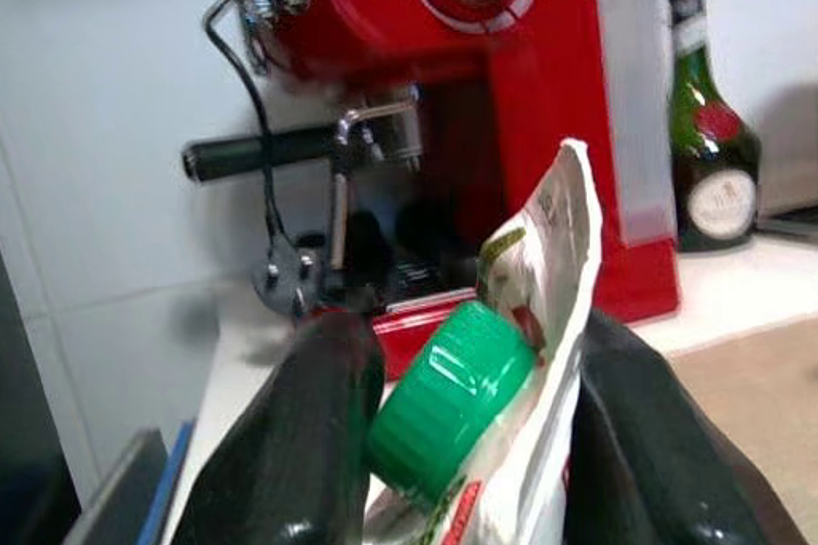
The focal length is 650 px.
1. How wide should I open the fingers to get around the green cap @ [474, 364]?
1.2 centimeters
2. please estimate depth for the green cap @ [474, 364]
7.9 centimeters
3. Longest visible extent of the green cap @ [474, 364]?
2.5 centimeters
